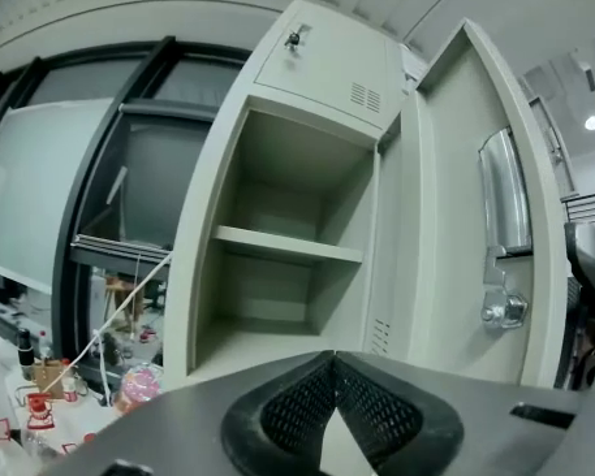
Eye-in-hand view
Is the camera closer to point (361, 363) than to point (237, 232)? Write 1 for yes and 0 for no. Answer: 1
Which is closer: point (244, 98), point (192, 367)? Tell me briefly. Answer: Should be point (192, 367).
What distance separates point (293, 334) from point (244, 98) in centimeters? Tell me briefly. Answer: roughly 52.6 cm
Point (326, 286) and point (350, 229): which is further from the camera? Tell me briefly. Answer: Point (326, 286), I'd say.
Tell me the distance from the viewpoint to point (293, 334). In centimeters, please. Tell me briefly. Answer: About 48.8 cm from the camera.
